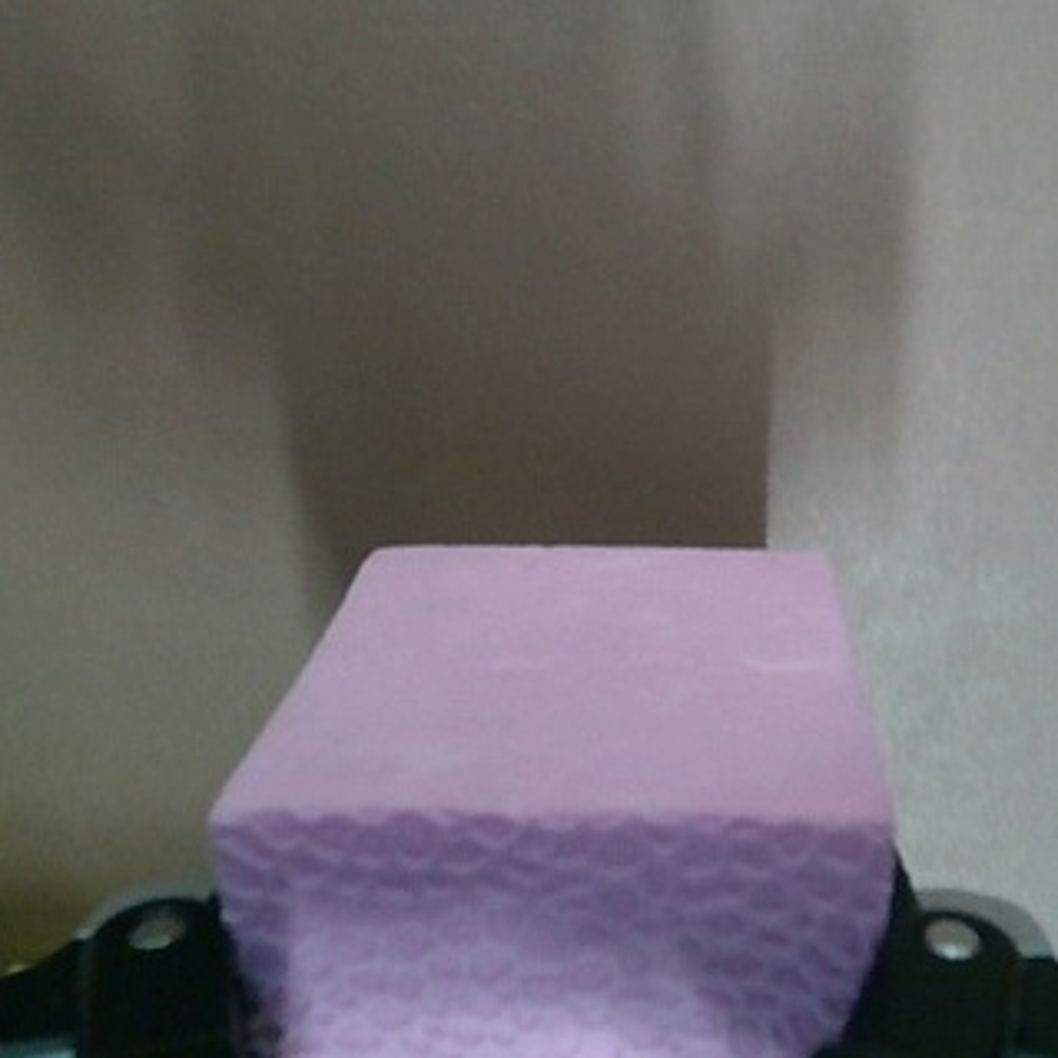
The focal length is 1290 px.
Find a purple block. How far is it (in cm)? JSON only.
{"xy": [552, 834], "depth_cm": 11.4}
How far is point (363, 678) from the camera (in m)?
0.137
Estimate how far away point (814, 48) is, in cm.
18.0
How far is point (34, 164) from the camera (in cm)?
18.4
